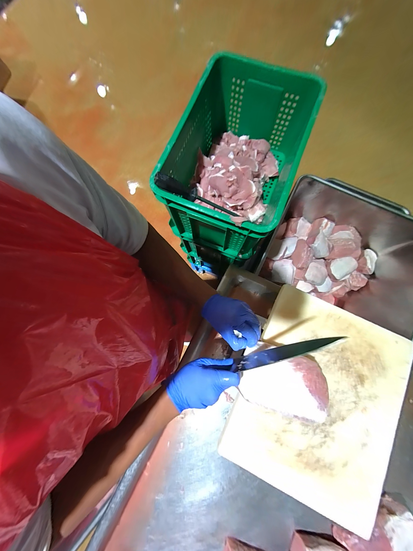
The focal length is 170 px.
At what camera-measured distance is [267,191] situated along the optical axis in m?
0.750

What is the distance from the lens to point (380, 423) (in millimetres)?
357

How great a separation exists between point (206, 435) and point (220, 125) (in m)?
1.136

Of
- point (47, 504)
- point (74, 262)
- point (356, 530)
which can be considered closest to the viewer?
point (74, 262)

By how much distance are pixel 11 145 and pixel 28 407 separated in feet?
0.654

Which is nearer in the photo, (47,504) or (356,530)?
(47,504)

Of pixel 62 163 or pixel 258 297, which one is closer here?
pixel 62 163

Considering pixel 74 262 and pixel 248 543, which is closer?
pixel 74 262

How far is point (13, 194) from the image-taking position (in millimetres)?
121

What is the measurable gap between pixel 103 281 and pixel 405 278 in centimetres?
140.5

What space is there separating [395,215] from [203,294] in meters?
1.073

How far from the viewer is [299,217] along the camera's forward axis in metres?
1.089

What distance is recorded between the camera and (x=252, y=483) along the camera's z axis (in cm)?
48.9

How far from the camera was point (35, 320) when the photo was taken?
0.411ft

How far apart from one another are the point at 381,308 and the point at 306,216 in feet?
2.275

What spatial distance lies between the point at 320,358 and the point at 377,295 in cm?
102.3

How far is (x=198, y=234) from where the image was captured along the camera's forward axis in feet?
2.225

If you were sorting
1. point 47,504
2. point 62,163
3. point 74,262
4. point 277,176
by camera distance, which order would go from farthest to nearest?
point 277,176 > point 47,504 > point 62,163 > point 74,262

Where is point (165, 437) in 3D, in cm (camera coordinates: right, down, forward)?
(-12.1, 47.7, 51.3)

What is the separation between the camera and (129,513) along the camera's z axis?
487 mm

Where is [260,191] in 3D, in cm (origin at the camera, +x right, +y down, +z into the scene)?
(20.1, -31.3, 65.4)

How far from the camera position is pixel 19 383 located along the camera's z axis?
0.409ft

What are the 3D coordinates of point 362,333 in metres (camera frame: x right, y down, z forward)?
(0.348, 0.131, 0.391)
